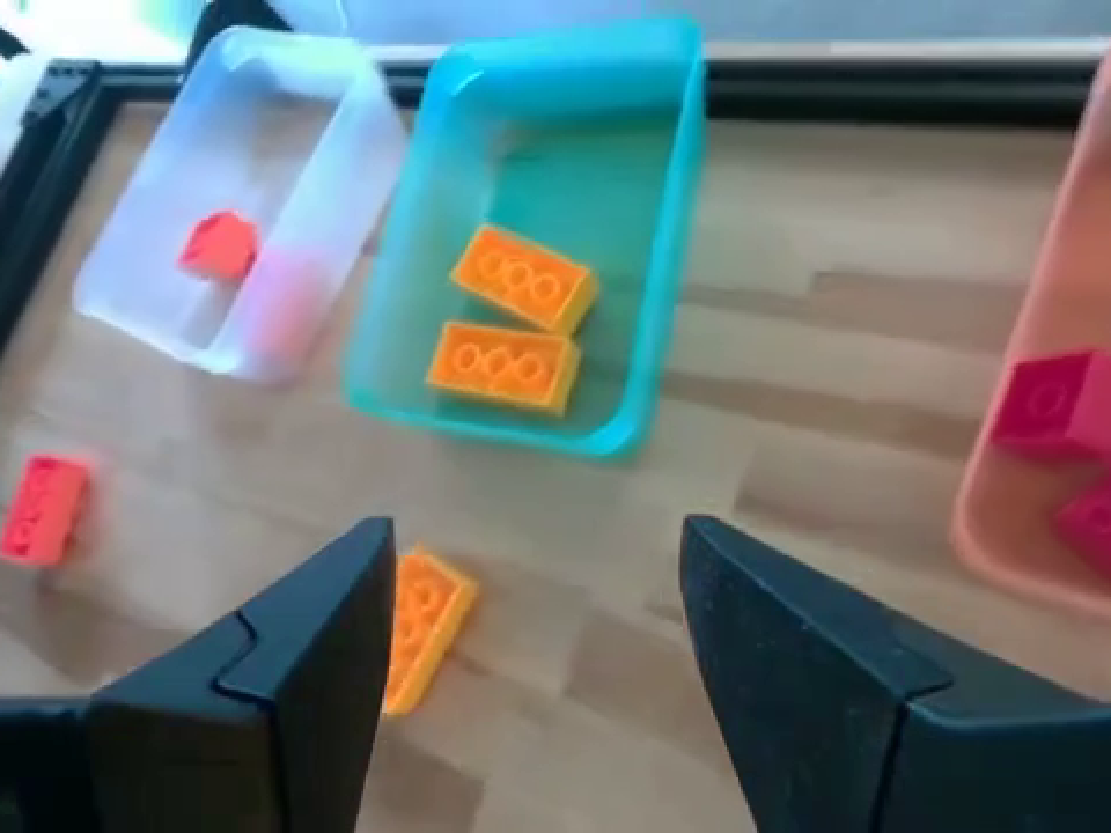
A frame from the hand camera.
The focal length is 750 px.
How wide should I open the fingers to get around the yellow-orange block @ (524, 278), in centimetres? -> 3.5 centimeters
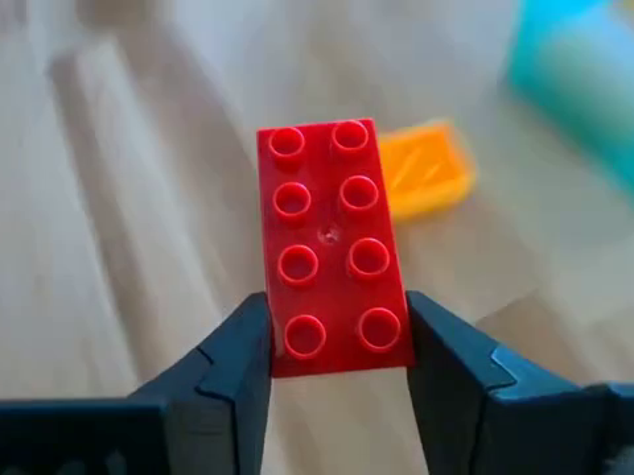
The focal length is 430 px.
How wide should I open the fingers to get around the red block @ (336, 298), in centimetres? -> 3.0 centimeters
